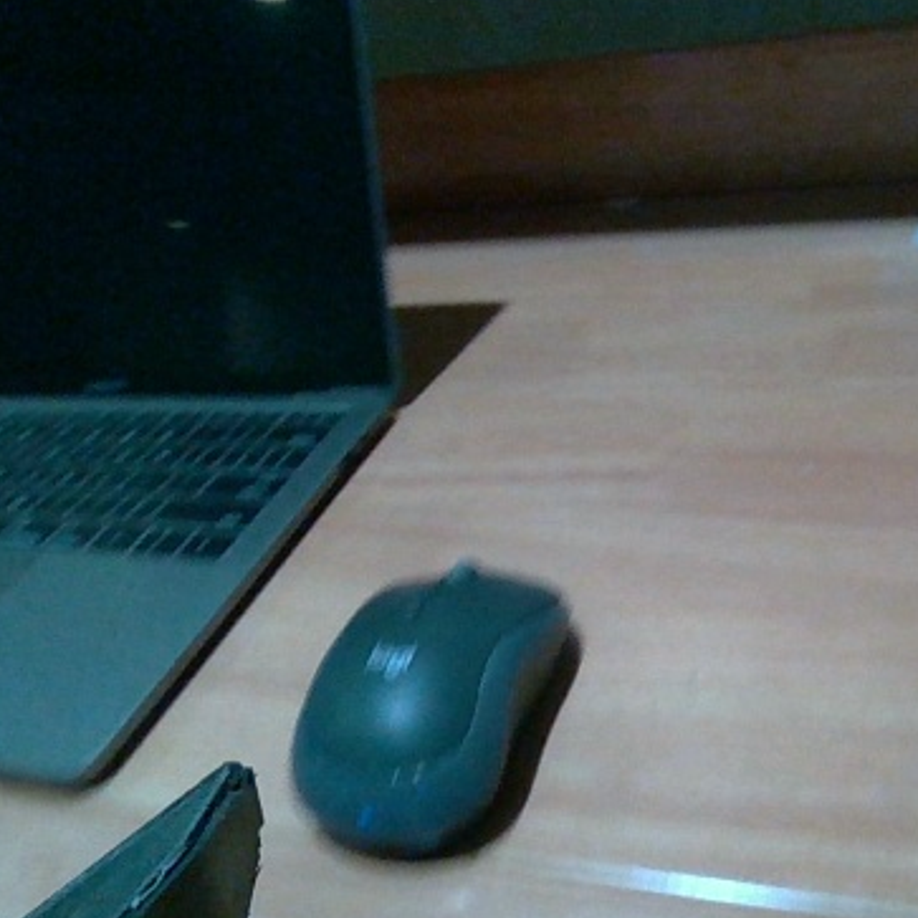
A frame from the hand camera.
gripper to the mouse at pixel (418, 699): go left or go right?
left
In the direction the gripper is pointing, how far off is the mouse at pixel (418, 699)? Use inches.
4.4 inches
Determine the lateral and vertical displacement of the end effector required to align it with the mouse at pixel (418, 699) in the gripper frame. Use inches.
left: 1.8 inches, down: 2.8 inches
